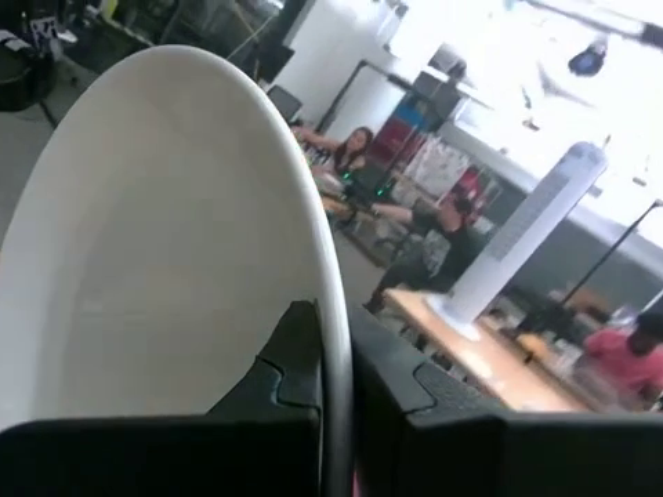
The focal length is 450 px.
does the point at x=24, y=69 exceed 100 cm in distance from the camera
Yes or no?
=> no
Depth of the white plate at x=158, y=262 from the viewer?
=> 16.0 cm, roughly.
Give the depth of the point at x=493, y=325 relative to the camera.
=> 237.5 cm.
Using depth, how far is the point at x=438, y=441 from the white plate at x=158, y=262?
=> About 13.5 cm, straight-line.
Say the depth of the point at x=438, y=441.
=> Maybe 4.9 cm.
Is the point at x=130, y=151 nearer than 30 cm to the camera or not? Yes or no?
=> yes
